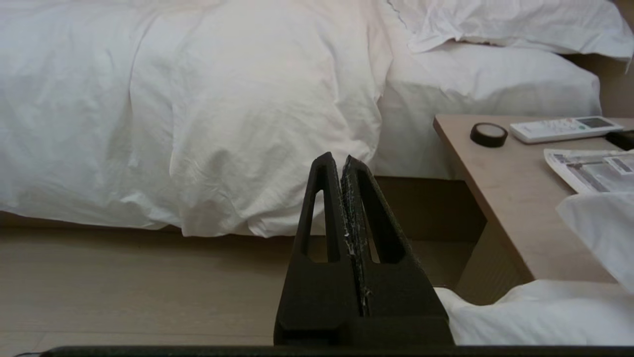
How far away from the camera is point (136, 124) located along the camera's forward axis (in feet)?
2.13

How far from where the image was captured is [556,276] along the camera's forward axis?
323mm

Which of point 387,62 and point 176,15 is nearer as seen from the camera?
point 387,62

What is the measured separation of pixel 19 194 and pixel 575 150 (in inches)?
42.57

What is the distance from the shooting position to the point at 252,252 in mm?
943

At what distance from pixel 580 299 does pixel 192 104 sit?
1.891ft

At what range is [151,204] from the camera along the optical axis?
731 mm

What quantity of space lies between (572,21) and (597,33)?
0.06m

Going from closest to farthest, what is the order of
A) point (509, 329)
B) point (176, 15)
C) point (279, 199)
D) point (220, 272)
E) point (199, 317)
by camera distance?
point (509, 329) < point (279, 199) < point (176, 15) < point (199, 317) < point (220, 272)

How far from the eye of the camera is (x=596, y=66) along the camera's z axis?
0.74m

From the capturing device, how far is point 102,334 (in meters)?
0.75

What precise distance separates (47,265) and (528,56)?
131.3cm

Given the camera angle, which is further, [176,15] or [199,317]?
[199,317]

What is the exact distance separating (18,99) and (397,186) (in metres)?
0.87

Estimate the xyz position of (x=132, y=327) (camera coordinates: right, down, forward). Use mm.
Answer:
(-445, 356, 767)

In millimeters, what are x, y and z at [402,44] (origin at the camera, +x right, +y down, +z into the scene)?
(186, -296, 704)

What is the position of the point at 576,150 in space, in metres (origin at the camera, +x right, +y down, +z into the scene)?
(0.389, -0.042, 0.480)

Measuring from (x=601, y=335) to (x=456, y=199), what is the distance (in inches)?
28.65

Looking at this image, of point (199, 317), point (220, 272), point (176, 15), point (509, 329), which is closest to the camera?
point (509, 329)

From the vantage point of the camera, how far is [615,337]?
0.23 meters

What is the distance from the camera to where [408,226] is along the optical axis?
3.254 feet

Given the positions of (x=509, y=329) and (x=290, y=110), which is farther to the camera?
(x=290, y=110)

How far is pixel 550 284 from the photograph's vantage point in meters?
0.31
